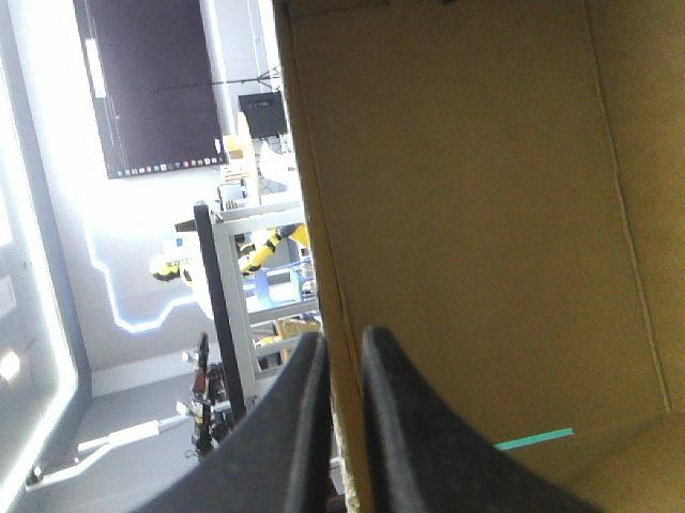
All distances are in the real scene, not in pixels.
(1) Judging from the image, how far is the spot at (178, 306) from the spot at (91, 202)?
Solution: 1.20 m.
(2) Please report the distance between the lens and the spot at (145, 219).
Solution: 4.82 m.
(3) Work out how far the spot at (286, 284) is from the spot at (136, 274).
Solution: 1.66 m.
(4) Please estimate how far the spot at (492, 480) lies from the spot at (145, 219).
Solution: 5.08 m.
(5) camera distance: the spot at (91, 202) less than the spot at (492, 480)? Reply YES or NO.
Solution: NO.
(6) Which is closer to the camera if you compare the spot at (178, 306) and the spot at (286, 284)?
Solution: The spot at (286, 284).
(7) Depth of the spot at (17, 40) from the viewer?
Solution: 4.35 m.
